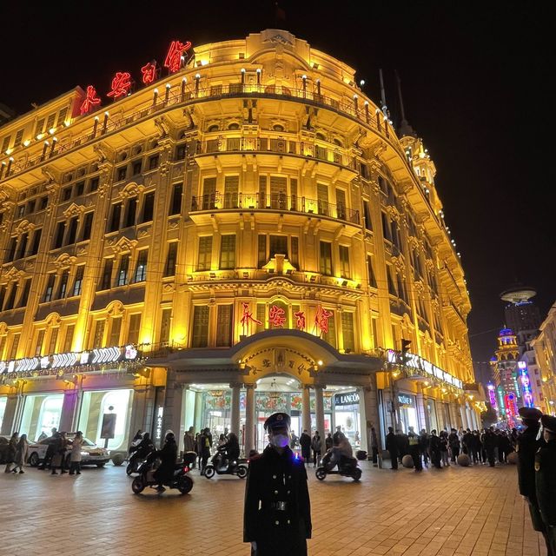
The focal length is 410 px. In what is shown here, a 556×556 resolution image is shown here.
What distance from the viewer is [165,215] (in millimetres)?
23031

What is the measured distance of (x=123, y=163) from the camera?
26.6m

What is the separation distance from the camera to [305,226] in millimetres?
21938

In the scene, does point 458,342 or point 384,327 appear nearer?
point 384,327

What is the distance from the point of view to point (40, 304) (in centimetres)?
2519

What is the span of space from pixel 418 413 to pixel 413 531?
19.1 m

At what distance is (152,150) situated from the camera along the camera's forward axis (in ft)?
84.4

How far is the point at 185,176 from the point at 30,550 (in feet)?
66.8

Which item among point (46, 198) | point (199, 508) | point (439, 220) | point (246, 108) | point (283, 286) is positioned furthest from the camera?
point (439, 220)

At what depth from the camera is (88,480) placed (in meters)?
12.8

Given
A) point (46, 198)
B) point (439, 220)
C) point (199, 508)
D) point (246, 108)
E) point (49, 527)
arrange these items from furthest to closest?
point (439, 220) > point (46, 198) > point (246, 108) > point (199, 508) > point (49, 527)

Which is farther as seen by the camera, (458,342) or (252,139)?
(458,342)

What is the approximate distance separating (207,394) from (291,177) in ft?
41.3

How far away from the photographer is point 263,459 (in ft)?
11.1

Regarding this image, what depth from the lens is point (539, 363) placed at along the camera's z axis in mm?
69812

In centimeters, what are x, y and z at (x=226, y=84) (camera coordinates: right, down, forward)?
(-324, -1213, 2584)

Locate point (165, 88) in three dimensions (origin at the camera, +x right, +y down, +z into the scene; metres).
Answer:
(-7.24, -12.22, 26.53)

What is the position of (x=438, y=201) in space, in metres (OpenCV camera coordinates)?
(18.36, -8.81, 47.19)

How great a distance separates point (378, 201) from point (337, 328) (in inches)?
367

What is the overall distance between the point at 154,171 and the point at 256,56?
9605mm

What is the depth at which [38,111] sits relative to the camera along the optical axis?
1302 inches

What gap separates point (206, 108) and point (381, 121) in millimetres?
12315
